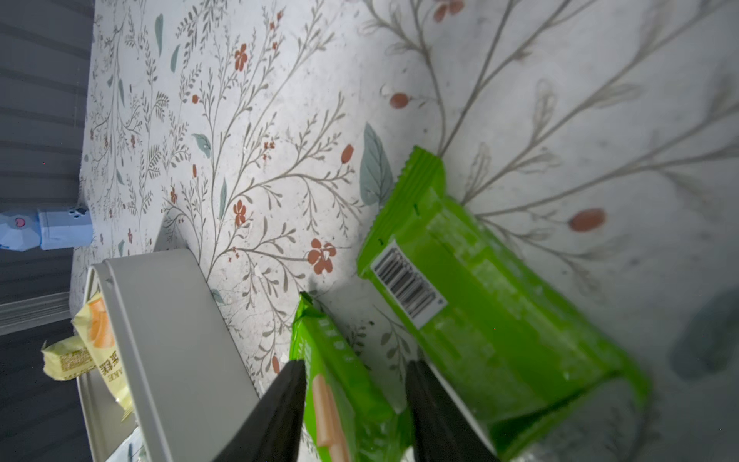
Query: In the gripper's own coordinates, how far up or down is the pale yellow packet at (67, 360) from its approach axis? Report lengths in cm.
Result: 10.5 cm down.
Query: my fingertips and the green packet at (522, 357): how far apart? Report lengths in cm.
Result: Approximately 5.4 cm.
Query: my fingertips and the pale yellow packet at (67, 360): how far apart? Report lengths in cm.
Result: Approximately 28.1 cm.
